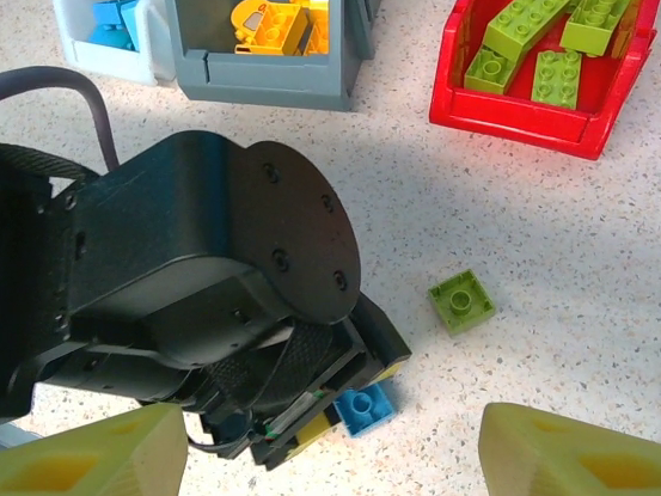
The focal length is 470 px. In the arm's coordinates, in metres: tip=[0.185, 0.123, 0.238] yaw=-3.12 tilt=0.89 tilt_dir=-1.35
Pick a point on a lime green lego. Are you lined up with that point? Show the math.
Lime green lego: at (463, 301)
Spot straight below the gripper: (417, 443)
Gap right in the image: about 0.038 m
Gap up in the image: about 0.086 m
Image right, in the arm's axes = (cos(yaw), sin(yaw)) = (cos(-3.12), sin(-3.12)) = (-1.000, -0.022)
Image up, in the arm's axes = (-sin(yaw), cos(yaw)) = (0.022, -1.000)
Move = gap right * image right + gap up * image up = 0.038 * (-1.000, -0.022) + 0.086 * (0.022, -1.000) = (-0.036, -0.087) m
Goal = tip + move = (0.185, 0.123) + (-0.036, -0.087) = (0.149, 0.036) m
Length of the move = sqrt((-0.036)^2 + (-0.087)^2) = 0.094 m
Lined up (within 0.02 m)? 0.094 >= 0.02, so no
